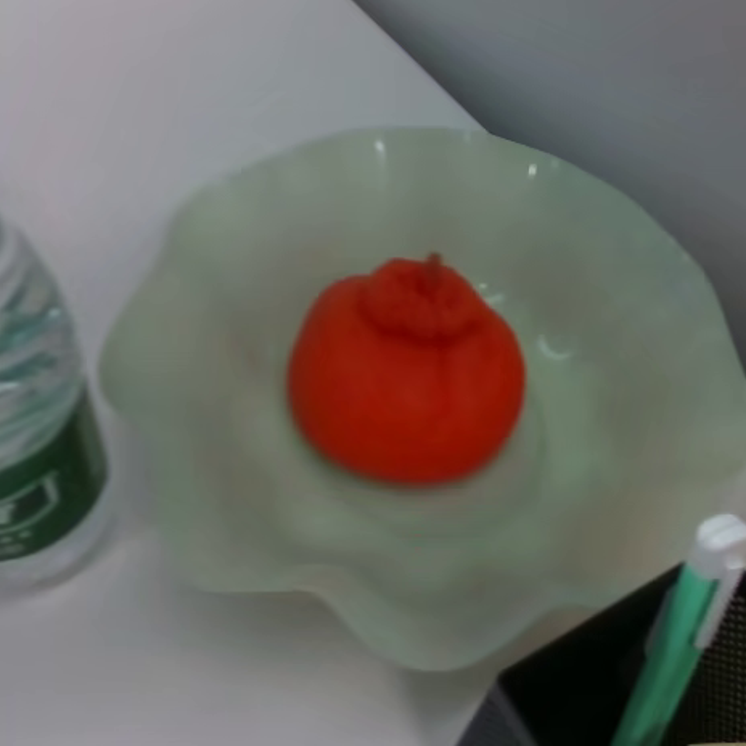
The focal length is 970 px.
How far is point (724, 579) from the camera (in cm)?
23.4
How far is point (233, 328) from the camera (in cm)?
36.0
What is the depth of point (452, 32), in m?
0.491
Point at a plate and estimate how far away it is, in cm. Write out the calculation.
Location: (659, 312)
Opposite edges: (154, 503), (710, 283)
Size in pixels = √((710 - 154)² + (503 - 283)²) = 598 px
True size ≈ 21.6 cm
Depth = focal length × true size / size in pixels = 970 × 21.6 / 598 = 35.0 cm
